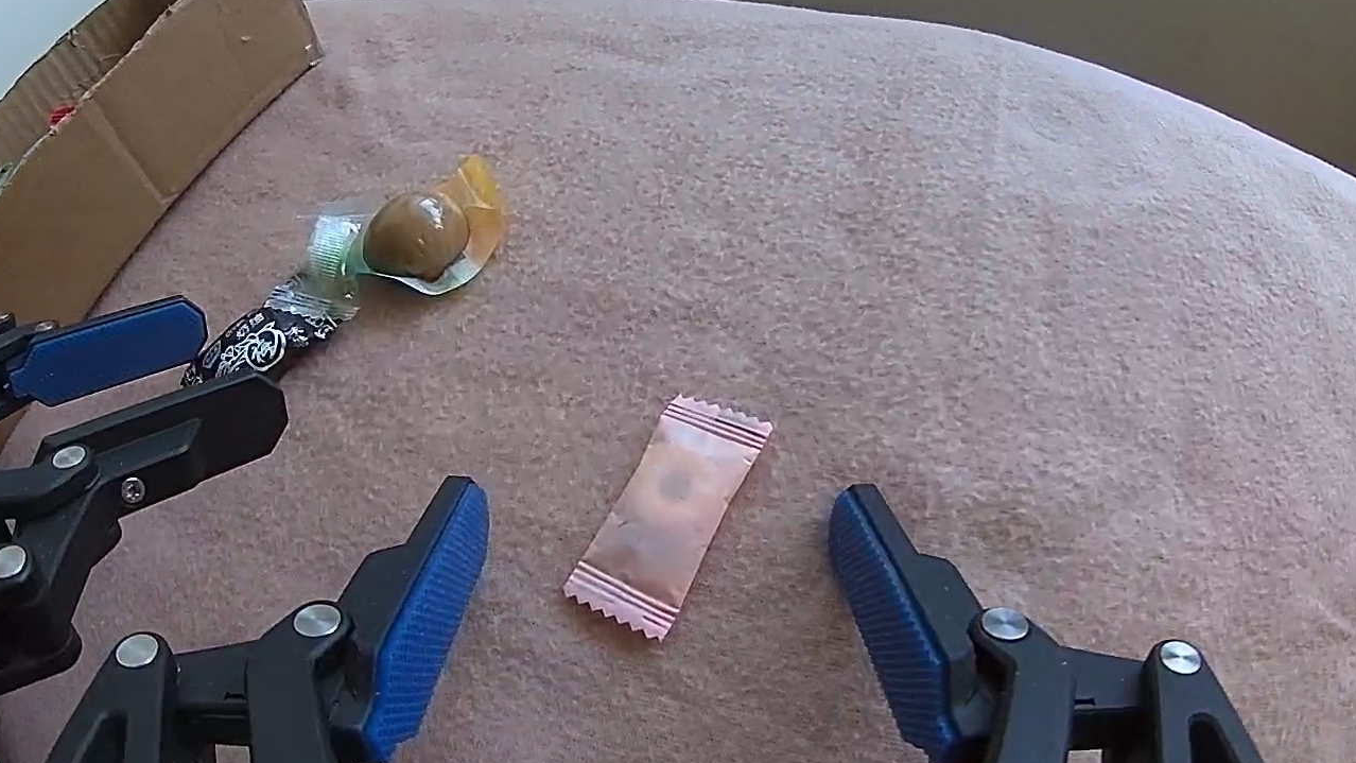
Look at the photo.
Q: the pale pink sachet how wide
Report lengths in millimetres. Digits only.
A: 20
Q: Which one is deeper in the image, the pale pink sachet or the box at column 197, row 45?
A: box
